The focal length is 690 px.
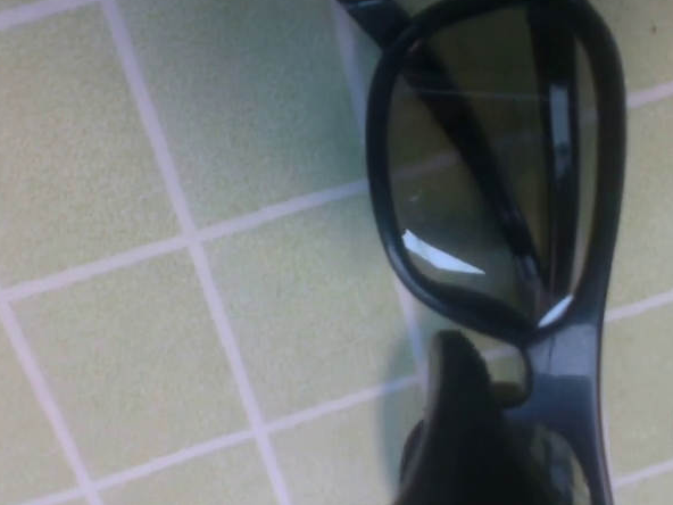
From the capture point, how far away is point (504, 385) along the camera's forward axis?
169 millimetres

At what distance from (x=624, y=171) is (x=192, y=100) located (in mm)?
96

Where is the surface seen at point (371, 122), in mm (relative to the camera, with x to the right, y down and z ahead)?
(7, -27, 143)

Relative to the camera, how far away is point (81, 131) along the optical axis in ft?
0.444

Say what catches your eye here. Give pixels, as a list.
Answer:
- glasses (503, 191)

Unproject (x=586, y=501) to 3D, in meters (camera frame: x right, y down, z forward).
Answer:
(0.064, 0.064, 0.178)

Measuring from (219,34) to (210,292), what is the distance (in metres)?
0.053

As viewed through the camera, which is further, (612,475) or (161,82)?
(612,475)

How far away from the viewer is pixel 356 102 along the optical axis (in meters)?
0.143

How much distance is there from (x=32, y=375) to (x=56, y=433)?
0.015 meters

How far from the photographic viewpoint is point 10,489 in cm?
15.7

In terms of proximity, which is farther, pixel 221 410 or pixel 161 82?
pixel 221 410

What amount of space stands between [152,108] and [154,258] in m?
0.031

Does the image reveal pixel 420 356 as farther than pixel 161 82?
Yes

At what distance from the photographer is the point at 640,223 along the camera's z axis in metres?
0.162

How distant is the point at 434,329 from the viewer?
162mm

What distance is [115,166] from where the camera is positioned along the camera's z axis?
13.8 cm

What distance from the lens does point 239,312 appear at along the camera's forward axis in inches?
5.99
